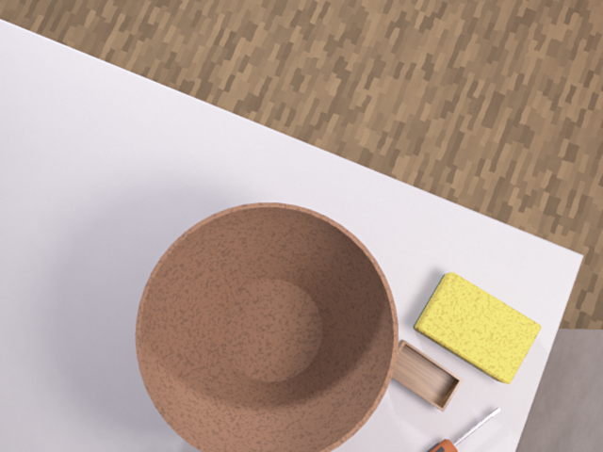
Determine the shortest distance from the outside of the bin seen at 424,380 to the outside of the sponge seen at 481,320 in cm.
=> 1.6 cm.
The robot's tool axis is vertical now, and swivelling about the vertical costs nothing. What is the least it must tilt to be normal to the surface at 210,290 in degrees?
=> 58 deg.
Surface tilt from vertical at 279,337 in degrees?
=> 90 deg.
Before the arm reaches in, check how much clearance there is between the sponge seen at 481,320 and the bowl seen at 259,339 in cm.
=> 6.2 cm.
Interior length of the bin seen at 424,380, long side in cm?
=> 6.4 cm.
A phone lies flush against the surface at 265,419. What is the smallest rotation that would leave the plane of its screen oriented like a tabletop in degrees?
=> 61 deg.
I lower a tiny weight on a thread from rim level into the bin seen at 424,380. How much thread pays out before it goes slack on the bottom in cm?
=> 2.0 cm.
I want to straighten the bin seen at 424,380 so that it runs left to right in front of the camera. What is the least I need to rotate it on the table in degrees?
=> 34 deg.
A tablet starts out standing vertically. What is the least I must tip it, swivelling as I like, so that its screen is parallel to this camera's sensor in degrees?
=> 82 deg.
